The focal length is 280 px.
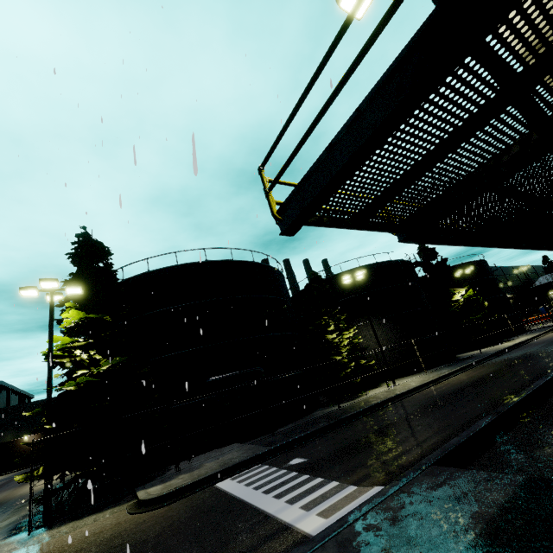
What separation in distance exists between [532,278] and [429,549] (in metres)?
105

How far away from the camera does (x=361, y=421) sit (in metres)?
14.0

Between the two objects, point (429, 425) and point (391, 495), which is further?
point (429, 425)

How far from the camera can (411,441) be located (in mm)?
9133

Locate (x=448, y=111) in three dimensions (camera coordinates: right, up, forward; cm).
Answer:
(202, 194, 326)

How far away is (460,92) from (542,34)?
71cm

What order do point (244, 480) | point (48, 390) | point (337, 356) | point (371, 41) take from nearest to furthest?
point (371, 41)
point (244, 480)
point (48, 390)
point (337, 356)

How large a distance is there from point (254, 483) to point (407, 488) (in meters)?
5.63

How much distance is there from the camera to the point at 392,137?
3.43 meters

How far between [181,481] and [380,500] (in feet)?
28.9

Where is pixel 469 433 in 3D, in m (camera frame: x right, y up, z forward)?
(5.29, -4.30, 7.57)

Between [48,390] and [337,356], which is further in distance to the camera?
[337,356]

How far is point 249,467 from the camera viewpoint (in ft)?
36.5

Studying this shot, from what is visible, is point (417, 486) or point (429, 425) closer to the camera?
point (417, 486)

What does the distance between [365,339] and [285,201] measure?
1092 inches

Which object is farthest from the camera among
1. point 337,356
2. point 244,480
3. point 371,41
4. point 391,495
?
point 337,356

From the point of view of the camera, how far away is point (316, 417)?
17891mm

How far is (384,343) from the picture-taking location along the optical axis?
28578 mm

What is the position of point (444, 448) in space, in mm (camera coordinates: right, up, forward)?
(4290, -4379, 7059)

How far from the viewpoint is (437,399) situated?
14.1 m

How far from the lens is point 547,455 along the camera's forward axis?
6312 millimetres

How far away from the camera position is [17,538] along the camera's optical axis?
393 inches

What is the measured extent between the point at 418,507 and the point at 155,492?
977 cm
